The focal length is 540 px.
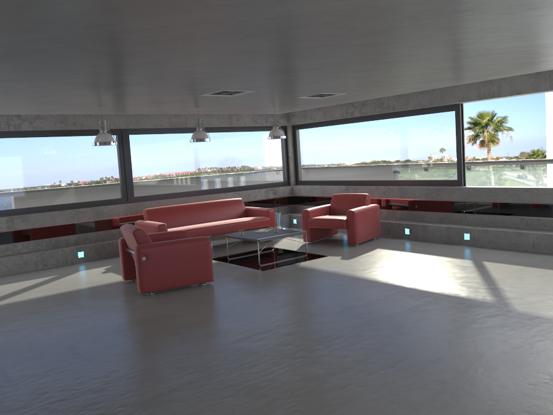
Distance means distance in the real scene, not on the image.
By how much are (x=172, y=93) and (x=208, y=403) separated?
4.50m

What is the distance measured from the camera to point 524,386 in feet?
12.5

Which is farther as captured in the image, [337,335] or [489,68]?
[489,68]

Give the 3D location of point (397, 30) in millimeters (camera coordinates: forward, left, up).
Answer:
(4157, -943, 1378)

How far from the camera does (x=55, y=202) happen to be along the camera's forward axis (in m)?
9.99

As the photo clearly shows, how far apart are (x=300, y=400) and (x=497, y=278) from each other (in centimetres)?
407

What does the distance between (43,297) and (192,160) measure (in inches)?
201

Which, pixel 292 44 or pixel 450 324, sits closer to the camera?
pixel 292 44

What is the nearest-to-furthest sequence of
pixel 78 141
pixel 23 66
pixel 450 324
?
pixel 23 66
pixel 450 324
pixel 78 141

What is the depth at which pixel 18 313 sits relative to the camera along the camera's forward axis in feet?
21.7

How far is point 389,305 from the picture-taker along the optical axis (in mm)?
5936

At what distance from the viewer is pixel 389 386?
12.9ft

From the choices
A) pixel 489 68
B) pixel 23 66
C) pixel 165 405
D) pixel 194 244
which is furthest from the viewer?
pixel 194 244

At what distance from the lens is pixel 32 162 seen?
9.73 m

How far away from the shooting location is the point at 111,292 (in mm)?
7384

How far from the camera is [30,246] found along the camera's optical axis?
962cm

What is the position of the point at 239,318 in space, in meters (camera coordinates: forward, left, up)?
(5.82, 0.40, -1.20)

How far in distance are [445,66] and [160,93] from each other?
3596 mm

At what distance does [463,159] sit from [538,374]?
630 centimetres

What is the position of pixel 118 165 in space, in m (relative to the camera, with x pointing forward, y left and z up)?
(10.72, 3.16, 0.85)

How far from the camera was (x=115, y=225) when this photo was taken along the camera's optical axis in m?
10.6

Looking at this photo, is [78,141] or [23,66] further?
[78,141]

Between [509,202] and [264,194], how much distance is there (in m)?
5.70
